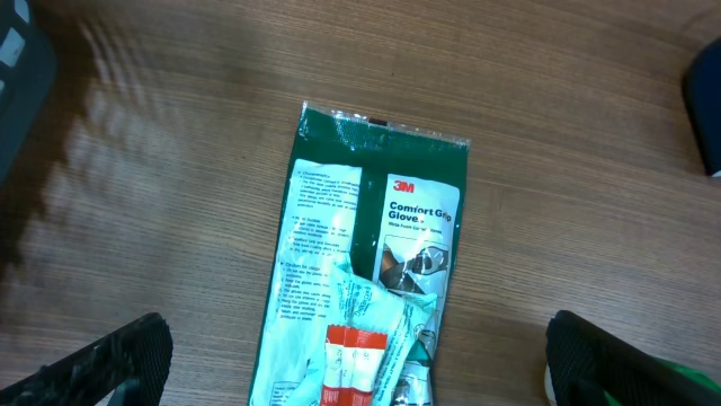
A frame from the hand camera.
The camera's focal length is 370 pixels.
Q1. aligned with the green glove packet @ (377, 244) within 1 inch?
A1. nope

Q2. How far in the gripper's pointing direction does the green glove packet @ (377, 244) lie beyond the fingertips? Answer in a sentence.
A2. In the pointing direction, the distance still to close between the jaws and the green glove packet @ (377, 244) is 6.1 inches.

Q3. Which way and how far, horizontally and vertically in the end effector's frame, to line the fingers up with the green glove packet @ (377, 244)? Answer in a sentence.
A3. In the tool frame, pointing the fingers straight at the green glove packet @ (377, 244) calls for a shift of 0.5 inches right and 2.8 inches down.

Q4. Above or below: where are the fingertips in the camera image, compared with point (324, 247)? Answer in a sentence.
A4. In the camera image, the fingertips are below point (324, 247).

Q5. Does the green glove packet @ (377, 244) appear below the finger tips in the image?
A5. Nope.

